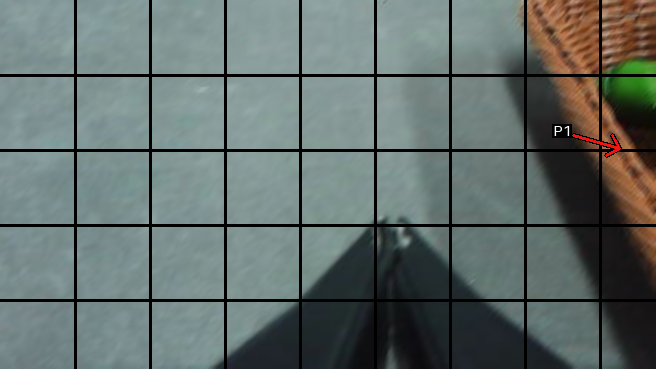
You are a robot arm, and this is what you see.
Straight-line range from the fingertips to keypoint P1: 14 cm.
